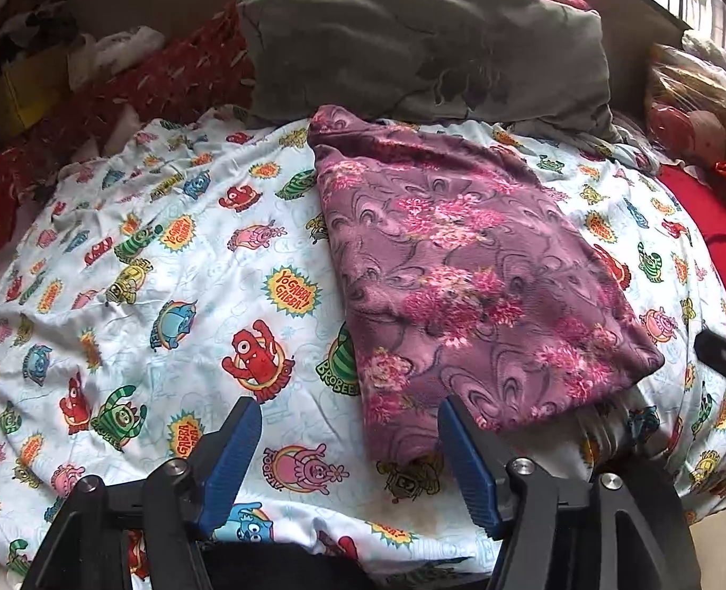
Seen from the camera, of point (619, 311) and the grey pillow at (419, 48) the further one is the grey pillow at (419, 48).
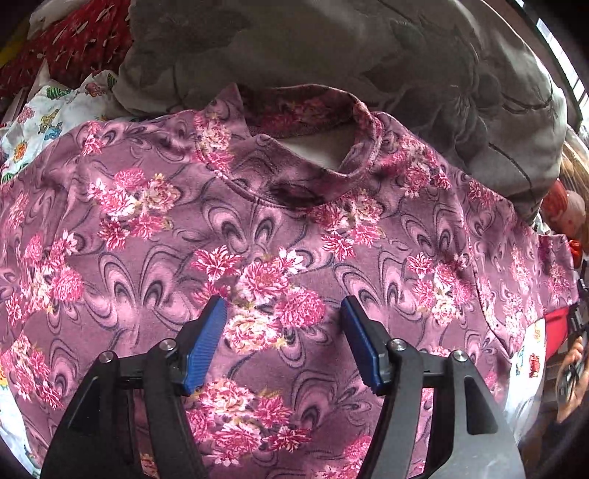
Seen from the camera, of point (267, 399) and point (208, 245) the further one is point (208, 245).
